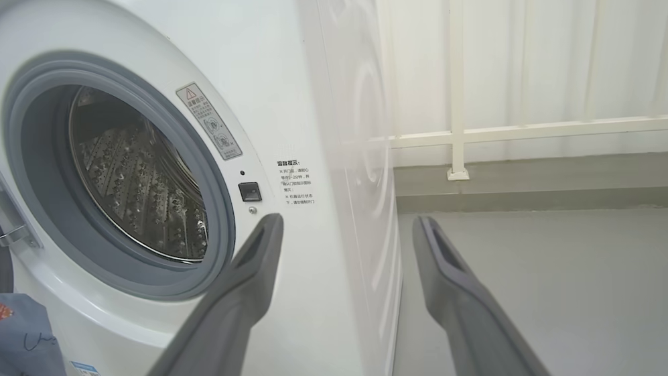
Input: How far would I have to move to get from the surface at column 25, row 75 to the surface at column 264, row 247 in a straight line?
Output: 440 mm
Input: Nearer to camera: the surface at column 260, row 373, or the surface at column 522, row 118?
Output: the surface at column 260, row 373
Input: what is distance of the surface at column 264, row 247 to the camera
Output: 86 mm
Input: closer to camera: the surface at column 92, row 113 or the surface at column 38, row 370?
Output: the surface at column 38, row 370
